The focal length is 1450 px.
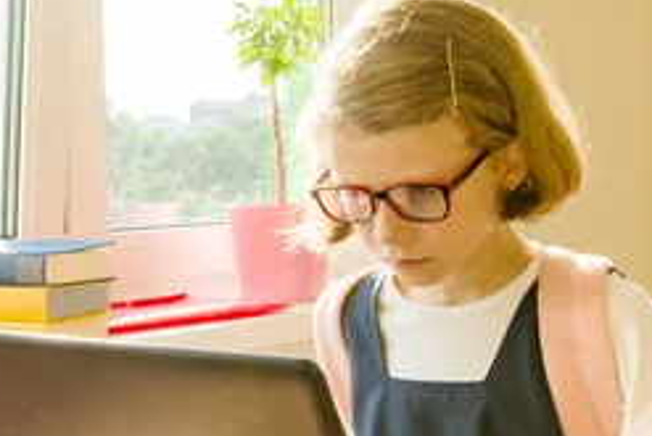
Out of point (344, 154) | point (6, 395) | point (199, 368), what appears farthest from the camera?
point (344, 154)

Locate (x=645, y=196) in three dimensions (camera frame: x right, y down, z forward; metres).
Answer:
(0.63, -0.04, 2.97)

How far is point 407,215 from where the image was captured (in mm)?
1262

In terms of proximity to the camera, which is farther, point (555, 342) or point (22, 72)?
point (22, 72)

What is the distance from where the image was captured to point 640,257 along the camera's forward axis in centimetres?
295

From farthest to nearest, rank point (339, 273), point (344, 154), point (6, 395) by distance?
point (339, 273) > point (344, 154) > point (6, 395)

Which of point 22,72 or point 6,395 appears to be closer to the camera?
point 6,395

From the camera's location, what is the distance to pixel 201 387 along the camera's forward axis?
692 mm

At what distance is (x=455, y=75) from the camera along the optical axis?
4.36 feet

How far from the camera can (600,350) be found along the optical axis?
130cm

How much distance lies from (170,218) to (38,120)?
40 cm

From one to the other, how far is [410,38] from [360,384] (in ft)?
1.16

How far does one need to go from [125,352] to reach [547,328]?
26.6 inches

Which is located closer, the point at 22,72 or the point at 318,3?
the point at 22,72

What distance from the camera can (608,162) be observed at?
9.27 ft

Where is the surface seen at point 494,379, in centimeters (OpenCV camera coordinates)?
(15, 15, 136)

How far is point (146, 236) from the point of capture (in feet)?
7.21

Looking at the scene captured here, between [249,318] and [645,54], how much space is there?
131 cm

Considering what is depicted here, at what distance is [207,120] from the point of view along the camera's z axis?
237 cm

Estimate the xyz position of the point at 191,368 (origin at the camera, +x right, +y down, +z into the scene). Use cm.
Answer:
(-6, 7, 69)

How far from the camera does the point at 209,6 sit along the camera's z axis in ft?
7.77

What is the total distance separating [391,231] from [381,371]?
0.22 metres

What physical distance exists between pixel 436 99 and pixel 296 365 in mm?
689
